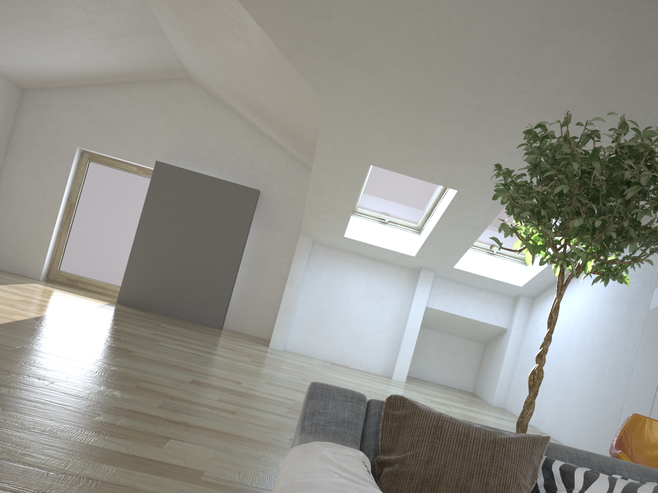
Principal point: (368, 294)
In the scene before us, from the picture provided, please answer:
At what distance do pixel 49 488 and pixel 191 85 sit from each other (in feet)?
26.7

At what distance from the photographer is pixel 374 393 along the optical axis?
661cm

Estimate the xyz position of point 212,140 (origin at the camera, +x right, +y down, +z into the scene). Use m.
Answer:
(-2.48, -2.44, 9.07)

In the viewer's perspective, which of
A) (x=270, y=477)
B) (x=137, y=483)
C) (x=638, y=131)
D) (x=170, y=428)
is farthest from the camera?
(x=170, y=428)

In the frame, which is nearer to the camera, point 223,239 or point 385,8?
point 385,8

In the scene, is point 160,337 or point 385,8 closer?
point 385,8

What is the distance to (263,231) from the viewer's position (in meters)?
9.16

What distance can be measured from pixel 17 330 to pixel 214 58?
393 centimetres

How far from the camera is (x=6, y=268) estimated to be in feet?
28.8

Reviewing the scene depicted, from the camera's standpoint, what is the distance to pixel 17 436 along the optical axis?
255cm

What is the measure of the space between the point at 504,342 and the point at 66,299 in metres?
6.20

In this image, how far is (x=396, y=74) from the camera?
503 cm

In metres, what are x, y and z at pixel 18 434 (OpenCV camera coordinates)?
(-1.59, 0.64, 2.58)

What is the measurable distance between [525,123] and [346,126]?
178cm

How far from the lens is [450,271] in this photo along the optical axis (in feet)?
27.5

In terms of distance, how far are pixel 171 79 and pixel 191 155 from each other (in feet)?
4.01

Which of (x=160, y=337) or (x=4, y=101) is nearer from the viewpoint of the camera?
(x=160, y=337)

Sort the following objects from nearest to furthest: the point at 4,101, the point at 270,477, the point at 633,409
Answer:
the point at 270,477 < the point at 633,409 < the point at 4,101

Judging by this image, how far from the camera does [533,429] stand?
7.14 m

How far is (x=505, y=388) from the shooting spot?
8549 mm

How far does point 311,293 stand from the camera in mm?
8411

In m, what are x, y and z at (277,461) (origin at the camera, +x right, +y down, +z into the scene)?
(-0.51, 0.94, 3.20)

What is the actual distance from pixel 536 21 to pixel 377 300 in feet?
16.1
